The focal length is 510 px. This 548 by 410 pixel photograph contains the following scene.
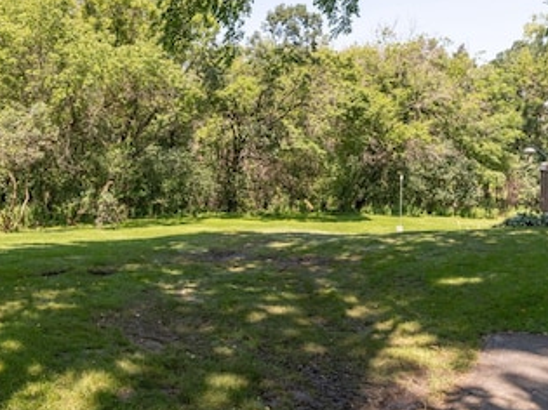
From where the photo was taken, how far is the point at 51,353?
3.91m

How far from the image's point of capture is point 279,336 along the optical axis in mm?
5174

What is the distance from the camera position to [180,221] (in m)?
18.2

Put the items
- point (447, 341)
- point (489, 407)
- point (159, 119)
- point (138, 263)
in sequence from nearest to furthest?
point (489, 407) → point (447, 341) → point (138, 263) → point (159, 119)

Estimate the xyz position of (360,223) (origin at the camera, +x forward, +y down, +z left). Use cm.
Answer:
(1934, 58, -294)

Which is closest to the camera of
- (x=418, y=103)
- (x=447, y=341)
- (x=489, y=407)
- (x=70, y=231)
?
(x=489, y=407)

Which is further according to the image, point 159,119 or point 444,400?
point 159,119

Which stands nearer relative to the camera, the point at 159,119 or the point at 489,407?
the point at 489,407

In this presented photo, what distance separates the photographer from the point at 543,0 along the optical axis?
5.57 meters

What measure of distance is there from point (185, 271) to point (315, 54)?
593 inches

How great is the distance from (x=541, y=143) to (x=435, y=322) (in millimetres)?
37117

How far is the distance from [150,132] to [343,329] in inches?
632

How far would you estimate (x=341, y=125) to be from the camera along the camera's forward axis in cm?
2146

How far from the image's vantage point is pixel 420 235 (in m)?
11.5

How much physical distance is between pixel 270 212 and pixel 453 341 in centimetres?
1675

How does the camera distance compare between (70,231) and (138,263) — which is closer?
(138,263)

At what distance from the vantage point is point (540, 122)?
127 ft

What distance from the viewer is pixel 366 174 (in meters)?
24.1

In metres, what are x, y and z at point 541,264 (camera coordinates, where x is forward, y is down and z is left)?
(7.89, 0.76, -3.52)

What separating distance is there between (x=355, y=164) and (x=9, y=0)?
52.0ft

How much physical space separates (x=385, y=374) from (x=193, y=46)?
56.7 feet

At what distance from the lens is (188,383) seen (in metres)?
3.84

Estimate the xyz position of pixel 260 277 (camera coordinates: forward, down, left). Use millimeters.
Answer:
(7616, 1032, 255)
